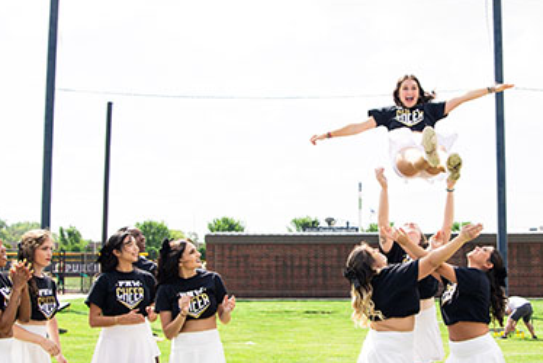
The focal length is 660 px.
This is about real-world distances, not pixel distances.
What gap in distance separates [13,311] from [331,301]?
27.9 m

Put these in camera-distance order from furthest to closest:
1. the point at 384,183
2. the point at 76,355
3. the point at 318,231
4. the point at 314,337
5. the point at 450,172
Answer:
1. the point at 318,231
2. the point at 314,337
3. the point at 76,355
4. the point at 384,183
5. the point at 450,172

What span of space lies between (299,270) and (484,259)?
28980 mm

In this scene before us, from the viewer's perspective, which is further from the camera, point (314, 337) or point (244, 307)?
point (244, 307)

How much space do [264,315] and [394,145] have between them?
19.7 m

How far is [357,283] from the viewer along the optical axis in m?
5.28

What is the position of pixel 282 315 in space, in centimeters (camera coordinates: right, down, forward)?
(43, 479, 2365)

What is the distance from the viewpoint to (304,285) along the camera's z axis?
34.2 meters

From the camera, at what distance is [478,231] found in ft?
15.5

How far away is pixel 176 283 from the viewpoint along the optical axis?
5745 mm

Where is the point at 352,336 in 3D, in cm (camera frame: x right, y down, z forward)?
(210, 401, 1694)

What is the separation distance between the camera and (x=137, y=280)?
247 inches

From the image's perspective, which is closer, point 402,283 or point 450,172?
point 450,172

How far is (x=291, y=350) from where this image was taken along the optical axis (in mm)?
13946

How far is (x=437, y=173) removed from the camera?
433 cm

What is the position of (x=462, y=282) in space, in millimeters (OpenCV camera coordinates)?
(1573, 835, 5292)

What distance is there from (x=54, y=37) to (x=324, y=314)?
1289cm

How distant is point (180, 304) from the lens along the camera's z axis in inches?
211

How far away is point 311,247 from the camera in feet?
112

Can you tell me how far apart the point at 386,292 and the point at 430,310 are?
1.27 metres

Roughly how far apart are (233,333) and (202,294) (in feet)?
41.3

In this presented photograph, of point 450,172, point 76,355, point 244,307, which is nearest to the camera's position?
point 450,172
